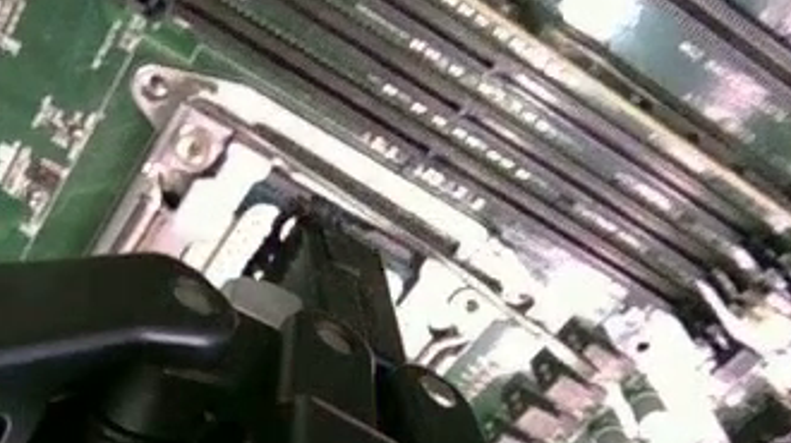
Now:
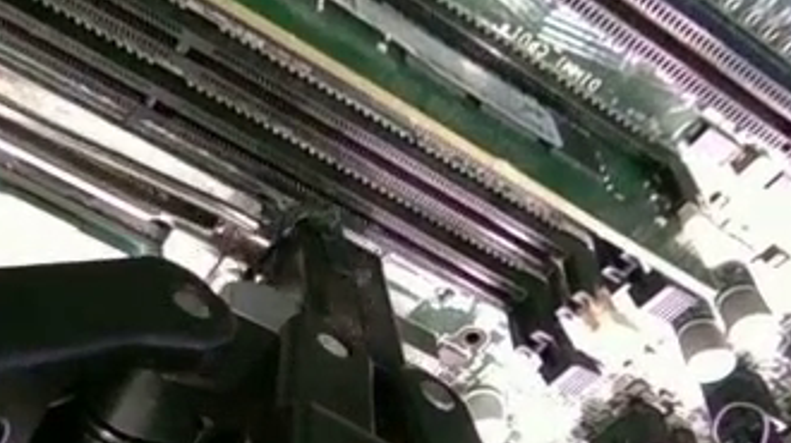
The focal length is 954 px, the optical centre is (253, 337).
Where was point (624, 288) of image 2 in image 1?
[779, 288]
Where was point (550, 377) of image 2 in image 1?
[720, 363]
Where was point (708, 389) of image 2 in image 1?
out of view
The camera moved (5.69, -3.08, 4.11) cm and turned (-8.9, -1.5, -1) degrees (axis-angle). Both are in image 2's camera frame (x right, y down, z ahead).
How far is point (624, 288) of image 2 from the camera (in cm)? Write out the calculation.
Match in image 1: (779, 288)
Lens distortion: small
Corrected for the turn = (779, 288) rotated by (8.9, 1.5, 1) degrees = (825, 145)
Parallax in x = 825 - 624 = 201 px
Pixels from centre = 825 - 253 = 572 px
Depth = (focal length × move right - pixels from centre × move ahead) / parallax = (954 × 5.69 - 572 × 4.11) / 201 = (5428.26 - 2350.92) / 201 = 3077.34 / 201 = 15.3 cm
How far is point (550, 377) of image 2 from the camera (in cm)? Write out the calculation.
Match in image 1: (720, 363)
Lens distortion: small
Corrected for the turn = (720, 363) rotated by (8.9, 1.5, 1) degrees = (756, 222)
Parallax in x = 756 - 550 = 206 px
Pixels from centre = 756 - 253 = 503 px
Depth = (focal length × move right - pixels from centre × move ahead) / parallax = (954 × 5.69 - 503 × 4.11) / 206 = (5428.26 - 2067.33) / 206 = 3360.93 / 206 = 16.3 cm
